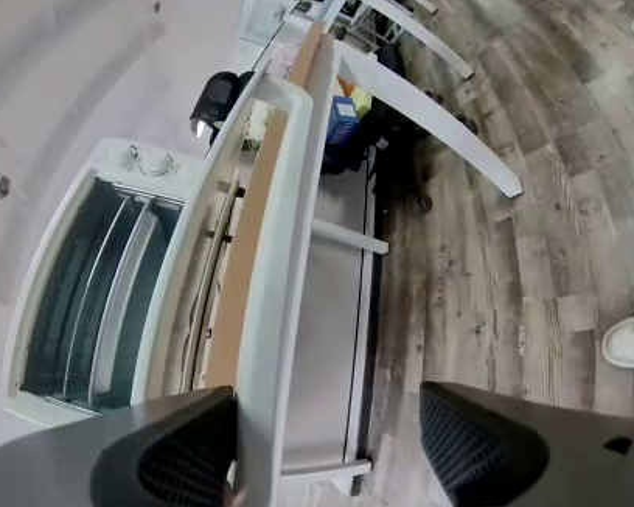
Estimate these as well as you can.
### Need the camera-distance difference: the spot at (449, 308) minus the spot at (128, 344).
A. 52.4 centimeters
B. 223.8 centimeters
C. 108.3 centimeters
A

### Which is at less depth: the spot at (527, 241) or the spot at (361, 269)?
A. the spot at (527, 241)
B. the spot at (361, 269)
A

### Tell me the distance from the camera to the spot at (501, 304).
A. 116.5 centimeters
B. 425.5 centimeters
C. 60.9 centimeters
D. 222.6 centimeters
C

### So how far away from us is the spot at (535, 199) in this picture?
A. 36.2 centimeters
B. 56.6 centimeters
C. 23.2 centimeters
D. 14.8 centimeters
B

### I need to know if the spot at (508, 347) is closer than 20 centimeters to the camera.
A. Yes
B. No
B

